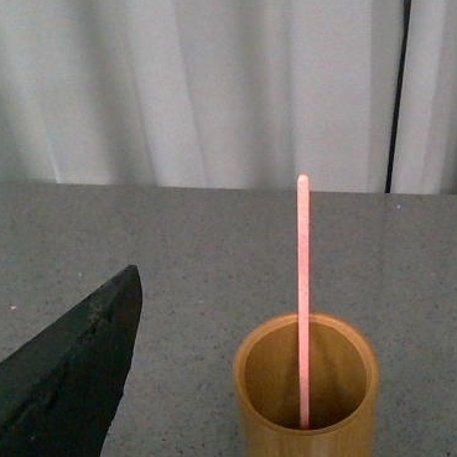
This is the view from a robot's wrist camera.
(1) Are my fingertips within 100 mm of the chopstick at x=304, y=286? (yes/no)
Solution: No.
